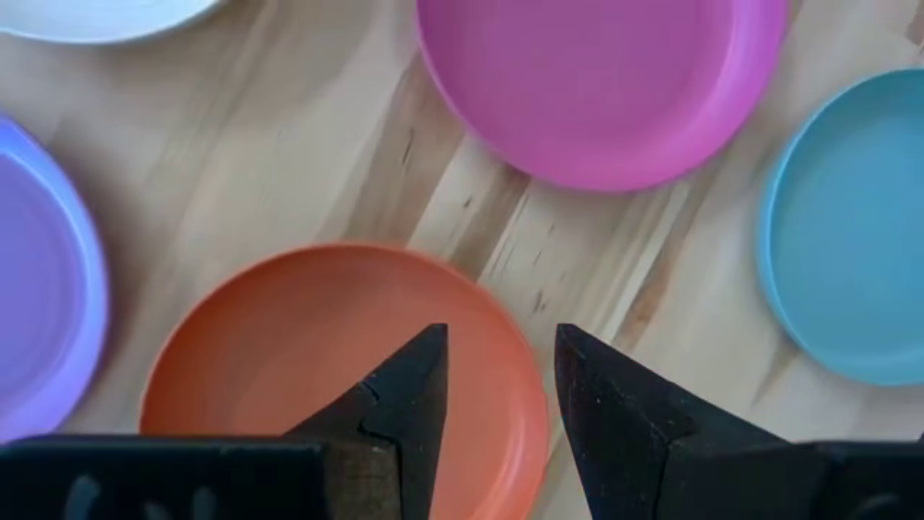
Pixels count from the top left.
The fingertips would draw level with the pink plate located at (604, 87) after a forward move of 0.182 meters.
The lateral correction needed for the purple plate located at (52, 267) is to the left.
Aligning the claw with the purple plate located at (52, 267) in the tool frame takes 0.215 meters to the left and 0.024 meters down.
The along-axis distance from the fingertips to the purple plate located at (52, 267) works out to 0.117 meters.
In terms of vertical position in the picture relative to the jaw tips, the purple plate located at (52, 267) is further up.
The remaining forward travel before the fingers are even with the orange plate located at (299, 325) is 0.123 meters.
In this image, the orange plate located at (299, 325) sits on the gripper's left.
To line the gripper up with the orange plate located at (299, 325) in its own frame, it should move 0.098 meters to the left and 0.059 meters down.
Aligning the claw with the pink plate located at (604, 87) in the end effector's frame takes 0.067 meters to the right and 0.059 meters up.
